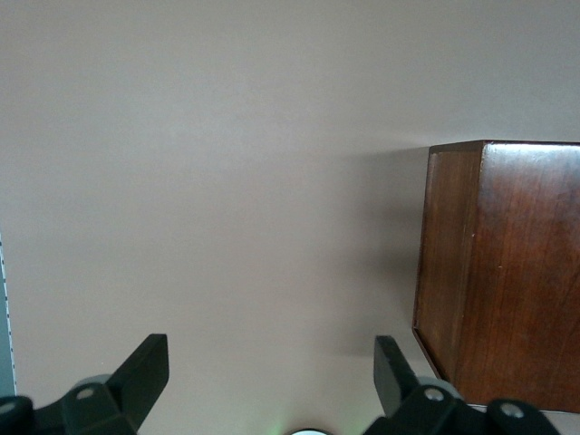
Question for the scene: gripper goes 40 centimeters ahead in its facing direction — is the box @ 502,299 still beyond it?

No.

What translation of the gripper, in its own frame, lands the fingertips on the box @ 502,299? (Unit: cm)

Right by 27.1 centimeters, down by 5.9 centimeters, forward by 26.6 centimeters.

